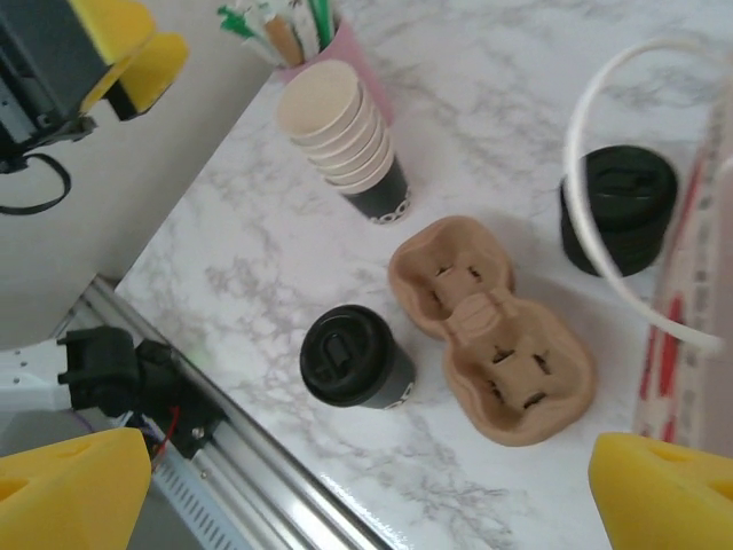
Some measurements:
Q1. From the spot at column 252, row 256, how far is the spot at column 370, row 429, in inches? Format: JSON
A1. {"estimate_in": 12.1}

Q2. I'd like the distance from the camera to the spot at column 692, row 163. I need it in inches. Format: JSON
A2. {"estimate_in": 17.3}

Q3. Which one is more distant from the lens: the spot at column 112, row 210 or the spot at column 252, row 256? Format: JSON
A3. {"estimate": "spot at column 112, row 210"}

Q4. depth check: the spot at column 443, row 49 beyond the spot at column 338, row 124? Format: JSON
A4. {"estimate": true}

Q5. distance from camera to the spot at column 370, row 429, in inches? Format: JSON
A5. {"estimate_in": 18.4}

Q6. Find the real distance, not the image one, between the spot at column 692, row 163 and the spot at column 573, row 237. I need it in inches. Format: JSON
A6. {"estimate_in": 6.3}

Q7. Please report the distance between the lens and the spot at column 573, row 237. I need it in inches. Format: JSON
A7. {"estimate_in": 15.9}

